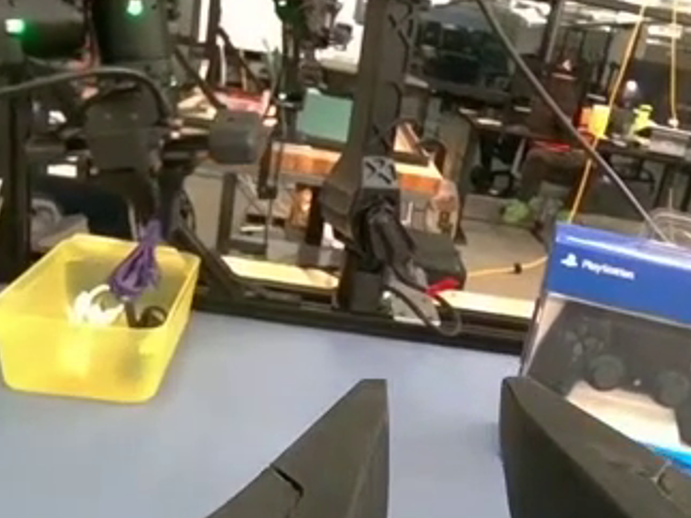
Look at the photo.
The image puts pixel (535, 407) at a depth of 90 millimeters.
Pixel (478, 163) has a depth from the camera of 4239 millimeters.
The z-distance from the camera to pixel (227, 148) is 565 millimeters.
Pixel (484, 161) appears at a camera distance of 4221 millimeters.
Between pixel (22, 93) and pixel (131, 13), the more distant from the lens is pixel (22, 93).
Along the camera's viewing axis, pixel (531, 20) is 4464 millimeters out.
